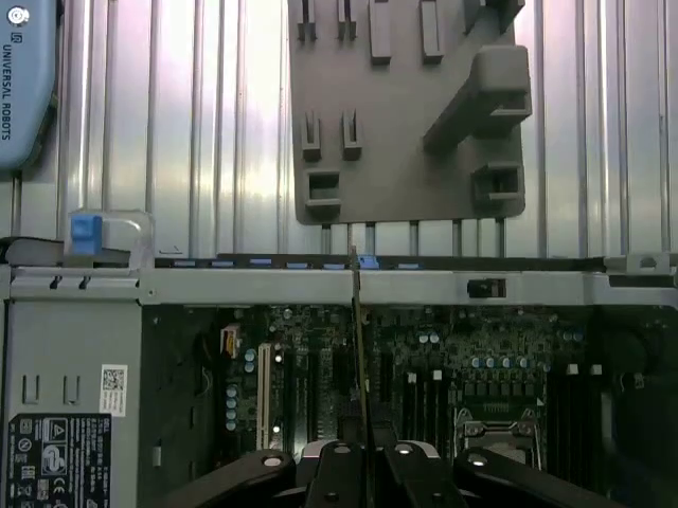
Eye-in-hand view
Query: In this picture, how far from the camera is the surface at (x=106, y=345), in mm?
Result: approx. 207 millimetres
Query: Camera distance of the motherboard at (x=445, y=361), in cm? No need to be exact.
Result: approx. 36 centimetres
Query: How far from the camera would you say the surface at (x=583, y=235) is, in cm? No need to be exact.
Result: approx. 38 centimetres
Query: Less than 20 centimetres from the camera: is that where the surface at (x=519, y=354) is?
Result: no
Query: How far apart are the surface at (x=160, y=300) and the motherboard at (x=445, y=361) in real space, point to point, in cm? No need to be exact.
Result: approx. 24 centimetres
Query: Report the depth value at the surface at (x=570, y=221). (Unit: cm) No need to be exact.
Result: approx. 38 centimetres
